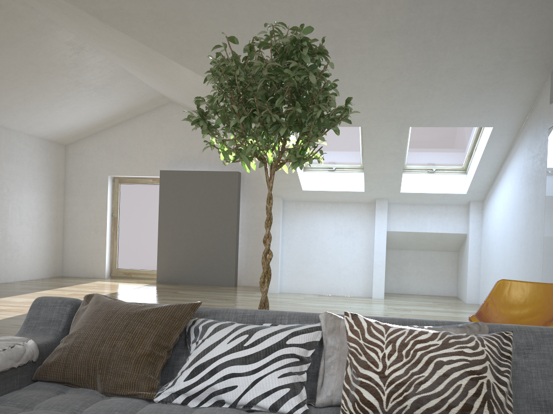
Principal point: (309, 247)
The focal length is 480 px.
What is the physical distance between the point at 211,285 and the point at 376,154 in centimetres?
431

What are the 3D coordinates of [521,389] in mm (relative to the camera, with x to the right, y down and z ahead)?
(754, 509, 1706)

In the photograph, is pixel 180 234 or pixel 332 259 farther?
pixel 180 234

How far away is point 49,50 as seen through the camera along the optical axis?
267 inches

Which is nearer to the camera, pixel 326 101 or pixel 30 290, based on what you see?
pixel 326 101

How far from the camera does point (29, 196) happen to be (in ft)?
30.0

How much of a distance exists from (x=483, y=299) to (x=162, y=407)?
273 inches

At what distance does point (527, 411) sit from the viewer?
5.49 feet

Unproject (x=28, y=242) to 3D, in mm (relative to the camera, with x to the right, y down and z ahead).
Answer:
(-5362, -74, 9154)

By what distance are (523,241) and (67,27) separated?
6.40m

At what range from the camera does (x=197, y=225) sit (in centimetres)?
939

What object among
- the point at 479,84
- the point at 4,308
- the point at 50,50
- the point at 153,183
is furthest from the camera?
the point at 153,183

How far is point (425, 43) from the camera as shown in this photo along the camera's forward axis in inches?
192

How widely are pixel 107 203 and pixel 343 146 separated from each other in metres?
5.43

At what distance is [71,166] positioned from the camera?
10.1m

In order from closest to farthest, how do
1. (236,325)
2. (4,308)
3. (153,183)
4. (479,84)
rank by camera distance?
(236,325) < (479,84) < (4,308) < (153,183)

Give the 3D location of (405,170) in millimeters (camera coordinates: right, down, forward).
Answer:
(1585, -1257, 7901)

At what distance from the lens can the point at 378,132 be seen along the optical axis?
6.38 metres

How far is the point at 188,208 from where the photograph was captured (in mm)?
9418

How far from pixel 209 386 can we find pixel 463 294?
7.40 m

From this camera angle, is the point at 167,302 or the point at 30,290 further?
the point at 30,290

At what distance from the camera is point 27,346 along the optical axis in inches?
70.8

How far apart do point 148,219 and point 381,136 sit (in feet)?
18.9
